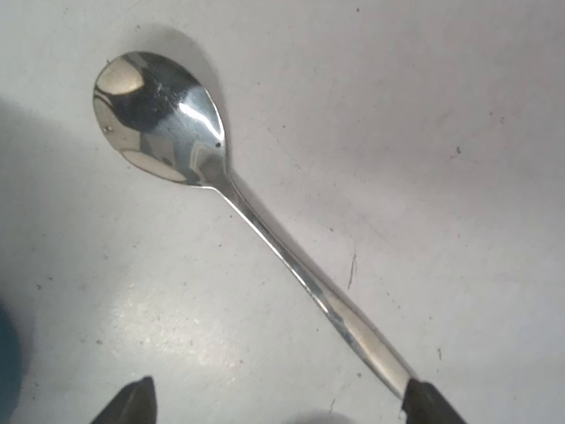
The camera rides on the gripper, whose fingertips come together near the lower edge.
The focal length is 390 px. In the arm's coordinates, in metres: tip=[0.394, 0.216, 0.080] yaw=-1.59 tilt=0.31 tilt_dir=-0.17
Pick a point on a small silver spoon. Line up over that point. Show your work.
Small silver spoon: at (163, 118)
Spot straight below the gripper: (274, 293)
Offset right in the image: about -0.038 m
Offset up in the image: about 0.064 m
Image right, in the arm's axes = (cos(yaw), sin(yaw)) = (cos(-1.59), sin(-1.59)) = (-0.019, -1.000)
Image up, in the arm's axes = (-sin(yaw), cos(yaw)) = (1.000, -0.019)
Move = offset right * image right + offset up * image up = -0.038 * (-0.019, -1.000) + 0.064 * (1.000, -0.019) = (0.065, 0.037) m
Goal = tip + move = (0.394, 0.216) + (0.065, 0.037) = (0.459, 0.253) m
Length of the move = sqrt(0.065^2 + 0.037^2) = 0.075 m
Lined up already (within 0.02 m)? 0.075 >= 0.02, so no
